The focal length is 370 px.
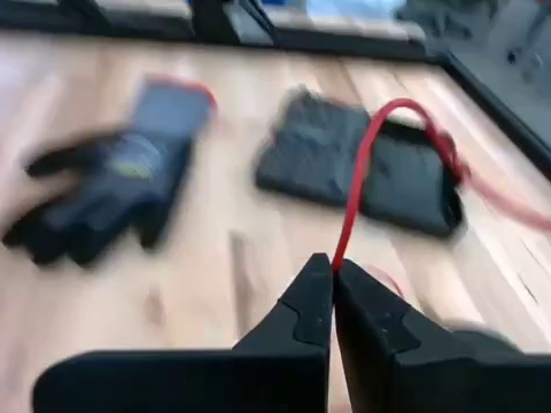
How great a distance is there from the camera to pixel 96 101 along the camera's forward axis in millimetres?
391

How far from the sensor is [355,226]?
1.020 feet

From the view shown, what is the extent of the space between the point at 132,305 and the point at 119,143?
15.0 centimetres

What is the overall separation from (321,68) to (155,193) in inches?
13.13

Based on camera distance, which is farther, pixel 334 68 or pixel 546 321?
pixel 334 68

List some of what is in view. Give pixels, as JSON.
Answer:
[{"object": "red cord", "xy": [356, 185]}]

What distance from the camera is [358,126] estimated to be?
1.266 feet

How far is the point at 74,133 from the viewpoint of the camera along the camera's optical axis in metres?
0.350

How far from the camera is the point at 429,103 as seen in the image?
1.610 ft

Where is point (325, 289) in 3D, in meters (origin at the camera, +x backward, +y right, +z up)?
(-0.081, 0.011, -0.018)

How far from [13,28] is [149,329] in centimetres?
44.0

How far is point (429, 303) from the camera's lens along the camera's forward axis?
0.265 metres

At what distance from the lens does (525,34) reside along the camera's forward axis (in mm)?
2847

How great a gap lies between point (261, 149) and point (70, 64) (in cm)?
24.9

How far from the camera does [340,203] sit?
0.313 meters

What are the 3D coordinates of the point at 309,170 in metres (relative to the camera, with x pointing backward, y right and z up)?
(-0.329, 0.031, 0.032)

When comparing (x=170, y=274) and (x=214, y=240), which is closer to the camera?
(x=170, y=274)

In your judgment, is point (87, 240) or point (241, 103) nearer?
point (87, 240)
